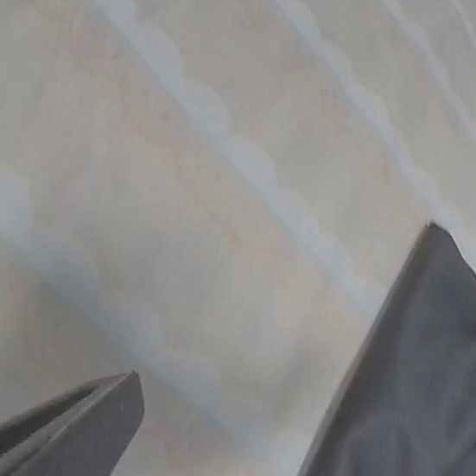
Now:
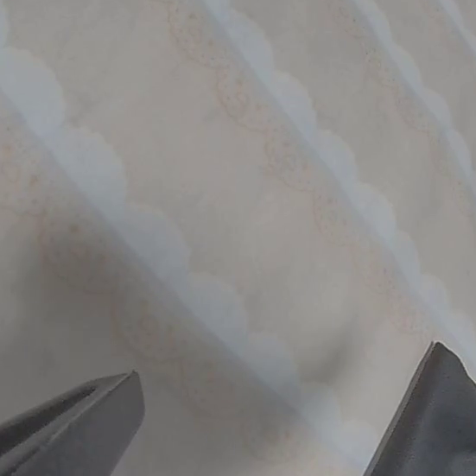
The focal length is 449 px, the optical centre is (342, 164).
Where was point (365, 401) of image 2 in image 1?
[373, 260]
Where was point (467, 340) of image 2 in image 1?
[459, 226]
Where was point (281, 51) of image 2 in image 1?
out of view
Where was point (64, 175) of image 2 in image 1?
[136, 56]
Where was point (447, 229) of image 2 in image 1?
[432, 132]
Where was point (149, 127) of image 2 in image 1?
[196, 27]
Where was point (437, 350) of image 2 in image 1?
[431, 227]
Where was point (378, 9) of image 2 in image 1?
out of view
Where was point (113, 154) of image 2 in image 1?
[171, 44]
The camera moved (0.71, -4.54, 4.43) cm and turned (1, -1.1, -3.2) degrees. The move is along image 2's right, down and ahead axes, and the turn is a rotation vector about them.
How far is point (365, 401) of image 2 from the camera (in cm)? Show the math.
In image 1: (373, 260)
Lens distortion: too large to triangulate
Depth ≈ 17.1 cm
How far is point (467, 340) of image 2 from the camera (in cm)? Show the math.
In image 1: (459, 226)
Lens distortion: too large to triangulate
Depth ≈ 22.3 cm
